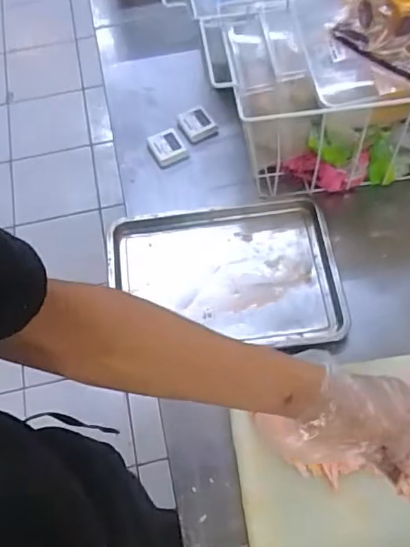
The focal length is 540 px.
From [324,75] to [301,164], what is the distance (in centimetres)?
14.6

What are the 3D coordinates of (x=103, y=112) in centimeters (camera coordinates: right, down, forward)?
(-37.2, -58.9, 209.7)

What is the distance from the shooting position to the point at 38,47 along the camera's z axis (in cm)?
232.5

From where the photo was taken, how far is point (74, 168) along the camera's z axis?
1999 millimetres

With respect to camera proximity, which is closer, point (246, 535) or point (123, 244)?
point (246, 535)

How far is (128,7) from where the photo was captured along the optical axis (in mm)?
1102

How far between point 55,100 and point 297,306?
5.697 ft

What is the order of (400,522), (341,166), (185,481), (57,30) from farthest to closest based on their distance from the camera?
1. (57,30)
2. (341,166)
3. (185,481)
4. (400,522)

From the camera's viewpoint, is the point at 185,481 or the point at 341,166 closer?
the point at 185,481

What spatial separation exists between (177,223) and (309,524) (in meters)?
0.461

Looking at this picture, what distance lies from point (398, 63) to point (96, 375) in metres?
0.528

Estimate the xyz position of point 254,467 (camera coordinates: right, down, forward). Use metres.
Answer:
(0.060, 0.232, 0.623)

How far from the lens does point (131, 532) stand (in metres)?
0.451

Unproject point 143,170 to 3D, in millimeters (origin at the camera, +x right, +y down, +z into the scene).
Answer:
(-97, -163, 901)

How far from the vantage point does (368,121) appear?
0.740 meters

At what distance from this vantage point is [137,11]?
3.592ft

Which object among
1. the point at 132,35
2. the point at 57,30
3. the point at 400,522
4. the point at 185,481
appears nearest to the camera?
the point at 400,522

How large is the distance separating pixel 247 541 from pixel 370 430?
0.250 metres

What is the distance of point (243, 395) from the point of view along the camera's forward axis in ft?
1.501

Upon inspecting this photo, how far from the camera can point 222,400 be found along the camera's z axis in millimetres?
463

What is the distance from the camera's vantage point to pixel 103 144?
2.030 m

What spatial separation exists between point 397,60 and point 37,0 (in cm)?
224.0

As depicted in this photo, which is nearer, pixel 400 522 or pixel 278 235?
pixel 400 522
